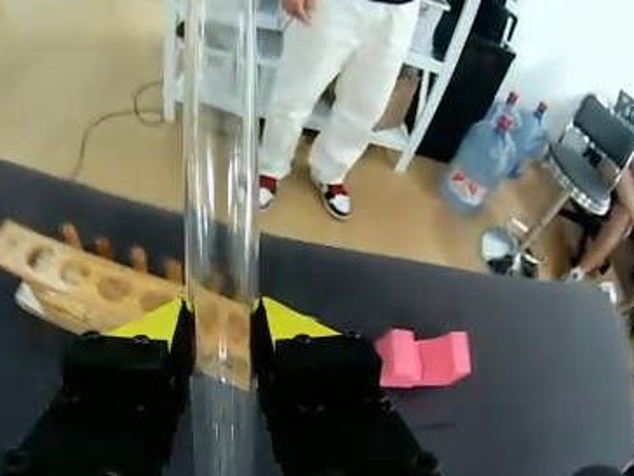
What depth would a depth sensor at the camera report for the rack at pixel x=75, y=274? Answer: 20.9 centimeters
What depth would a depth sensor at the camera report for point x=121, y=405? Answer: 6.5 centimeters
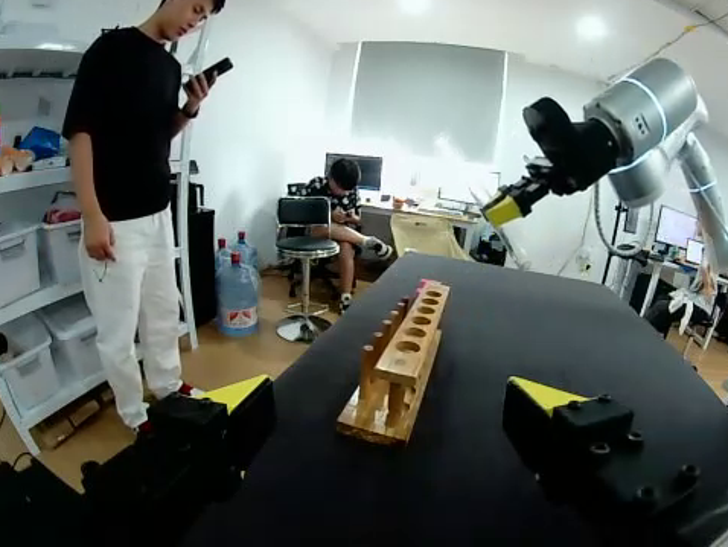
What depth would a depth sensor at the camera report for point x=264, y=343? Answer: 179.5 centimeters
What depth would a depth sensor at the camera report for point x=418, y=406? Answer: 31.7 centimeters
